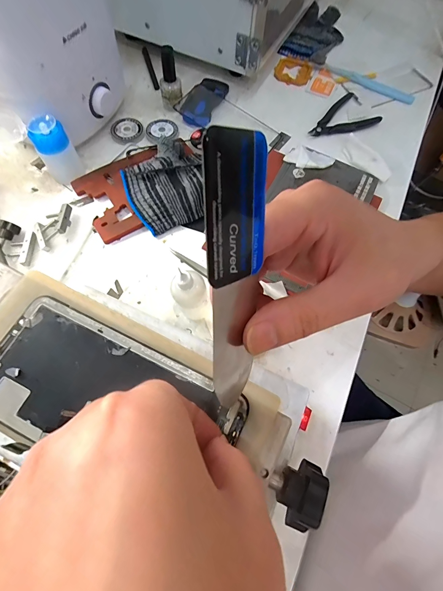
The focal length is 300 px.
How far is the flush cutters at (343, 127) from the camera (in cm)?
45.9
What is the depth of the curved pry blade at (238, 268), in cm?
12.5
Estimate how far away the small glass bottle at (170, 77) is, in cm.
43.3
